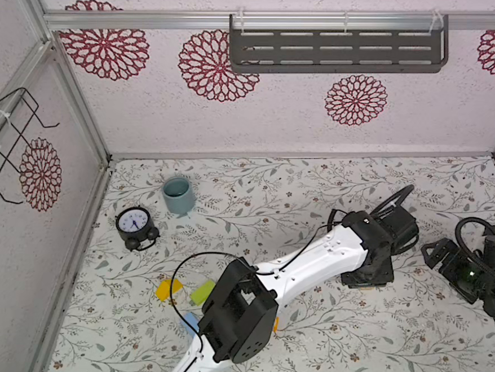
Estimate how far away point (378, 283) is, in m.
0.83
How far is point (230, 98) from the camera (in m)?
1.14
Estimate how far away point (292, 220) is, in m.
1.10
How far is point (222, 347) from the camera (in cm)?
57.7
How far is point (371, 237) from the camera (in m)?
0.66
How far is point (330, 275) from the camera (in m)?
0.63
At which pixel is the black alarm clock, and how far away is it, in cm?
(135, 224), 105.0 cm
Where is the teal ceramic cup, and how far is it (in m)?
(179, 197), 1.064 m
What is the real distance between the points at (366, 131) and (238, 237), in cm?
49.4
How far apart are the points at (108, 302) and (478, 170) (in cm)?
104.4
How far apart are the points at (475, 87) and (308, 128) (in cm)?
46.4
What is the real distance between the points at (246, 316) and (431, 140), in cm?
92.9
